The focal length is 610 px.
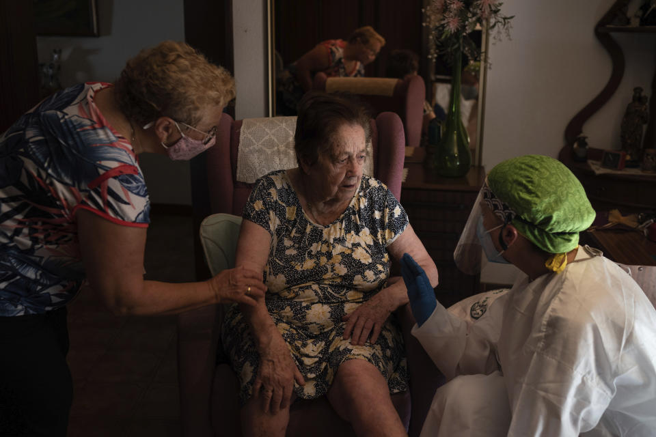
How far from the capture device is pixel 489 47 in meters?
2.82

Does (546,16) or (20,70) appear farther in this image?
(546,16)

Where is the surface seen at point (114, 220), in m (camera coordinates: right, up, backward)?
(-0.42, 0.00, -1.20)

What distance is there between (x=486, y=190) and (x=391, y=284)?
22.4 inches

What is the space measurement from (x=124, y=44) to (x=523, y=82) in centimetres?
304

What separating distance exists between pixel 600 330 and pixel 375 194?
828 mm

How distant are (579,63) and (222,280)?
84.8 inches

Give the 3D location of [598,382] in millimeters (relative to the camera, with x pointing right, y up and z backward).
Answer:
(548, -331, -1229)

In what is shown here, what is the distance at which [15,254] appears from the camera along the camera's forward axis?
1287 mm

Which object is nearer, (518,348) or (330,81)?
(518,348)

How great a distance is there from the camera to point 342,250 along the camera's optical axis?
5.95ft

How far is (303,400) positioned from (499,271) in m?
1.80

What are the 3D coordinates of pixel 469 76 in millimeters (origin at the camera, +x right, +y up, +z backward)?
(660, 663, -2830)

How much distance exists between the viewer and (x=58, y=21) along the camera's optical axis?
14.7 feet

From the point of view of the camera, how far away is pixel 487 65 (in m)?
2.83

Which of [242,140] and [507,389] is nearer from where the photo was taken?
[507,389]

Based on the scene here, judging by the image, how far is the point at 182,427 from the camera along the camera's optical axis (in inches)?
64.6

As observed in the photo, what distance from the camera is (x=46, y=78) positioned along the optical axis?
452 cm

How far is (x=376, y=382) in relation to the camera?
62.9 inches

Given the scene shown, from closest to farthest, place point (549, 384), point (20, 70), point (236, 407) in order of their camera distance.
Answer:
point (549, 384), point (236, 407), point (20, 70)

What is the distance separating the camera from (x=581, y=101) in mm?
2873

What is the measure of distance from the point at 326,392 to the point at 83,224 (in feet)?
2.62

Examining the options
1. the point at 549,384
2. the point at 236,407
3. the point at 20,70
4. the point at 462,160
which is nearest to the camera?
the point at 549,384
